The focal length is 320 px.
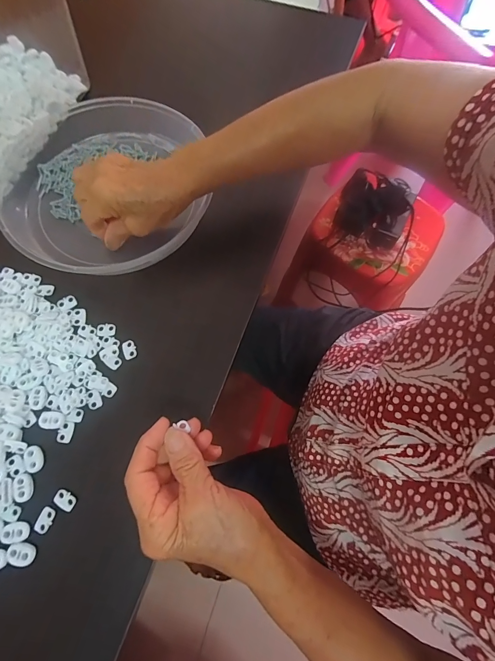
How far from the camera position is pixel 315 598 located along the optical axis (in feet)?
0.751

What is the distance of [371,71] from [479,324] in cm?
22.5

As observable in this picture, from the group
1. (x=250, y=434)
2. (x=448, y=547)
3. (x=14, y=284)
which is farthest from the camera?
(x=250, y=434)

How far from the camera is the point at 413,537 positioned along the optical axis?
0.227 m

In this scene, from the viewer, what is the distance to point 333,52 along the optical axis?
584mm

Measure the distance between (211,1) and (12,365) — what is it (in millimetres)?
655

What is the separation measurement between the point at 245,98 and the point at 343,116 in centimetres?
55.6

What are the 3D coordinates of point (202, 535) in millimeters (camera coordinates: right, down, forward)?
(-29, 132, 208)

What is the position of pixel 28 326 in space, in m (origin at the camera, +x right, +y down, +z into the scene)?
(-0.221, -0.004, 0.324)

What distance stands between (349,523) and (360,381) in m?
0.142

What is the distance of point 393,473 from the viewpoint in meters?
0.251

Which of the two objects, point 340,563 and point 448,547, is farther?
point 340,563

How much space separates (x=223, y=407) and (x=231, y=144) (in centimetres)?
82.9

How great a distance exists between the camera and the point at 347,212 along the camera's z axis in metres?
0.729

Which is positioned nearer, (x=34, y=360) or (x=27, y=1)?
(x=34, y=360)

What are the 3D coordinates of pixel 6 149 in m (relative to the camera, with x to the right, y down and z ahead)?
(-0.275, -0.206, 0.367)

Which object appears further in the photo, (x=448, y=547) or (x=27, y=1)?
(x=27, y=1)

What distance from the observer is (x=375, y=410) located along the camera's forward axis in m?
0.287

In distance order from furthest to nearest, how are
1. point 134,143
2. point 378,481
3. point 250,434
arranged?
point 250,434 → point 134,143 → point 378,481

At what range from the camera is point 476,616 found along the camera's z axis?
18.7cm

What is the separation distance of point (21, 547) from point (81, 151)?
429 mm

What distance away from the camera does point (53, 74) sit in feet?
1.442

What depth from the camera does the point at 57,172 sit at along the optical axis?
1.299ft
